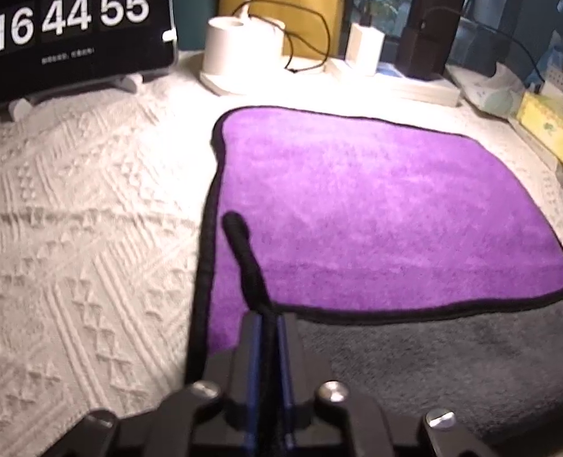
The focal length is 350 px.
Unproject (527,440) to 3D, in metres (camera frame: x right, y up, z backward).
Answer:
(0.132, -0.110, -0.121)

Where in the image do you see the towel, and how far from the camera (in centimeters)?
[380,202], 23.6 centimeters

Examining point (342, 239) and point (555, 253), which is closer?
point (342, 239)

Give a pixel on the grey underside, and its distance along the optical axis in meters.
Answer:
(464, 358), 0.144 meters

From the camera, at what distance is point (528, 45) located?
162.2 centimetres

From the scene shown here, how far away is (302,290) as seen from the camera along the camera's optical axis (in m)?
0.172

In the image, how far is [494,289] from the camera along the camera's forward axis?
189mm

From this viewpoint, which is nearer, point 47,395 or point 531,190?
point 47,395

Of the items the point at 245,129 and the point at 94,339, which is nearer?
the point at 94,339

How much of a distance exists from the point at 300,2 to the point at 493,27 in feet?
7.114

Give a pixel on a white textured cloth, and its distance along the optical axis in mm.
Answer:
(32, 225), 179 mm

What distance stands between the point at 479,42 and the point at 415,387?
7.851ft

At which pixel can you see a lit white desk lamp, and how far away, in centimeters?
[245,44], 33.3 centimeters

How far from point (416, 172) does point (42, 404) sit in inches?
11.72

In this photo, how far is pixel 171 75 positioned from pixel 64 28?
144 mm

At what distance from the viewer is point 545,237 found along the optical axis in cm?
23.6

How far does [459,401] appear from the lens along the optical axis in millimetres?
119

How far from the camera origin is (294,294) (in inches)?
6.68

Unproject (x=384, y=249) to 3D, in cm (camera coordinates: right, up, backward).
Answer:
(6.2, -1.2, -20.2)

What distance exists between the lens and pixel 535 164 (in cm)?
35.1

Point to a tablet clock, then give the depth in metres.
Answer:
(69, 27), 0.278 metres

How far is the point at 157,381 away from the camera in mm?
131
